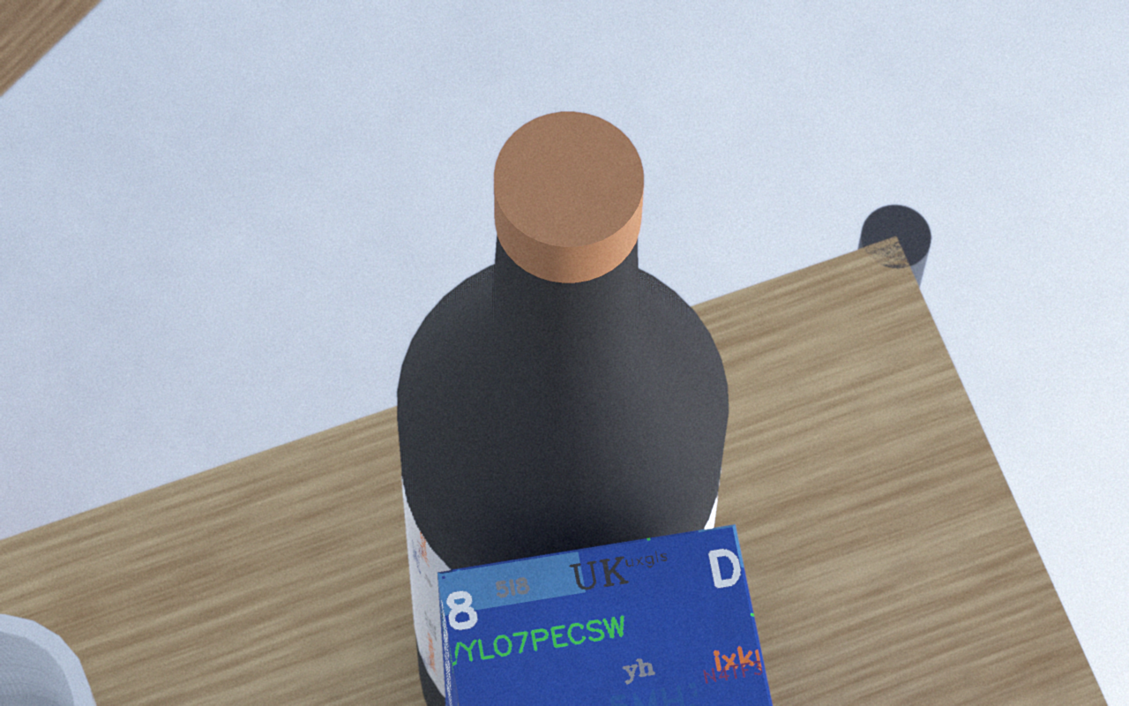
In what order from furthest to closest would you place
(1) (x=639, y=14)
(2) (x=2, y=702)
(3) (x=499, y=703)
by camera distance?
(1) (x=639, y=14)
(2) (x=2, y=702)
(3) (x=499, y=703)

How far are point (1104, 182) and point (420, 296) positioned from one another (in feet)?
0.988

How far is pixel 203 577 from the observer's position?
0.983m

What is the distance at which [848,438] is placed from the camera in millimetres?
1002

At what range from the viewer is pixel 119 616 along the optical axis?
3.211 feet

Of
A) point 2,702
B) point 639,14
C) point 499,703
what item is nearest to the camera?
point 499,703

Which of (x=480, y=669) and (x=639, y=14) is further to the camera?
(x=639, y=14)

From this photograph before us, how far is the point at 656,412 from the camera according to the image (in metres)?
0.771

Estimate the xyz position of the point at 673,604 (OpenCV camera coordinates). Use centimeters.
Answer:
(2.4, 5.4, 76.2)

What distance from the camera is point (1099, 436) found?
1.482 m

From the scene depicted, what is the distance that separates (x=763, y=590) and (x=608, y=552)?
223mm

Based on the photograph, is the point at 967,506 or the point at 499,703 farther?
the point at 967,506

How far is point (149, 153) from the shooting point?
1530 millimetres

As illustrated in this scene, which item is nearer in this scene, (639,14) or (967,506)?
(967,506)

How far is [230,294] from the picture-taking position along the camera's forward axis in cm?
150.4

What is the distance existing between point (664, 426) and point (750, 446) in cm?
22.7

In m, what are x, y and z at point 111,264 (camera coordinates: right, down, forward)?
(-0.194, -0.038, 1.509)

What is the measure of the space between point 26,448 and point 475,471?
0.725 metres

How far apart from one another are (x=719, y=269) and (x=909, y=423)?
0.511m

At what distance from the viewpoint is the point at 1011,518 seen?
993mm

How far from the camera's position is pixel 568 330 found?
0.730 m

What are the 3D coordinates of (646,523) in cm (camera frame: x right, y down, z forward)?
(1.8, 3.8, 78.9)

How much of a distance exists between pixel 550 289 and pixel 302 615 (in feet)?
0.945
